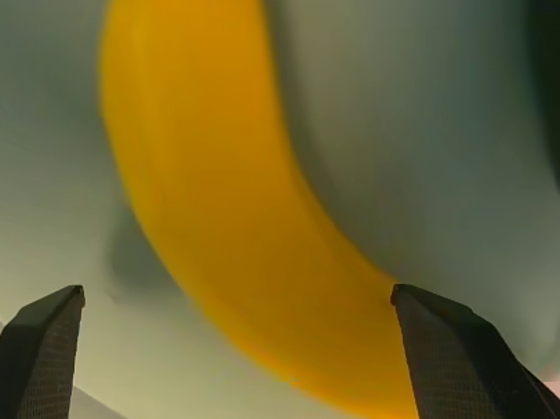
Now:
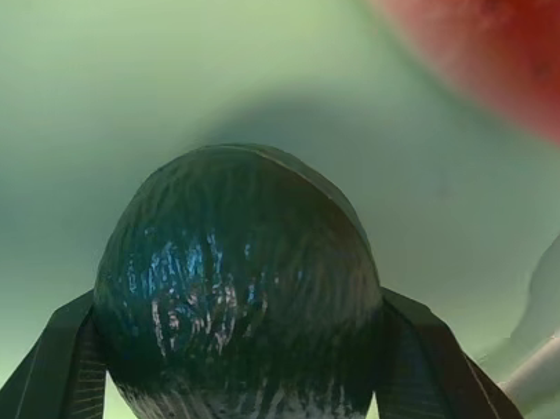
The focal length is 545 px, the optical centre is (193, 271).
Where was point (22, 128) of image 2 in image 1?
out of view
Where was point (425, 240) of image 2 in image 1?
out of view
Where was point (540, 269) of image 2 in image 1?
out of view
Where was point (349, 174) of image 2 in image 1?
out of view
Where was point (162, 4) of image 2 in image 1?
out of view
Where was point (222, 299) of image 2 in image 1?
out of view
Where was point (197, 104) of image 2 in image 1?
out of view
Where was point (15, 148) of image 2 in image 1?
out of view
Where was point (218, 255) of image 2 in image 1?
out of view
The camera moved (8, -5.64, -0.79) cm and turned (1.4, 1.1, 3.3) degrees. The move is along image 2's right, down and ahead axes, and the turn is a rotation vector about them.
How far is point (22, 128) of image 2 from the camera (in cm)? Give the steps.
In image 1: out of view, so can't triangulate
Depth ≈ 13.3 cm
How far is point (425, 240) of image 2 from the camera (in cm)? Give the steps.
In image 1: out of view, so can't triangulate
Depth ≈ 15.7 cm
